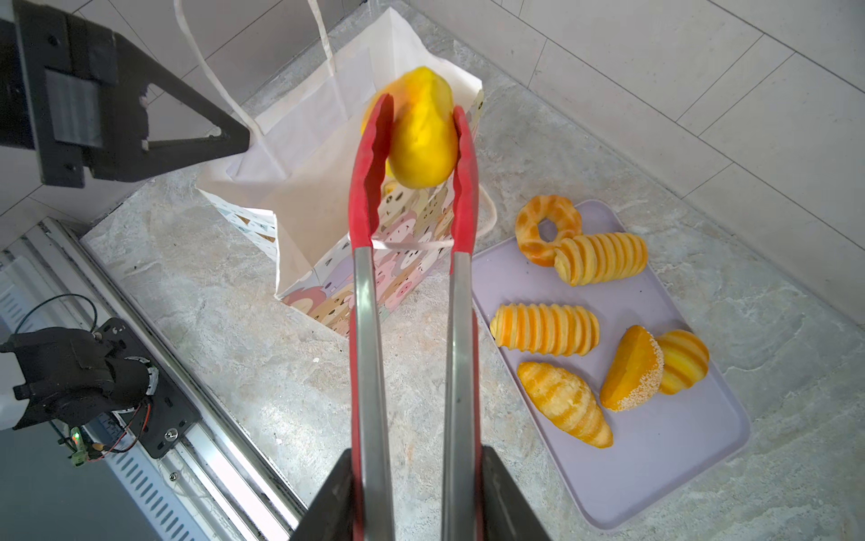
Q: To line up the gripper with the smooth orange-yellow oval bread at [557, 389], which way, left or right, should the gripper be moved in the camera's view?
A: right
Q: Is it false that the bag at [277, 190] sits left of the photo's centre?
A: no
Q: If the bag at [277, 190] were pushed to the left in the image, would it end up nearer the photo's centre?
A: no
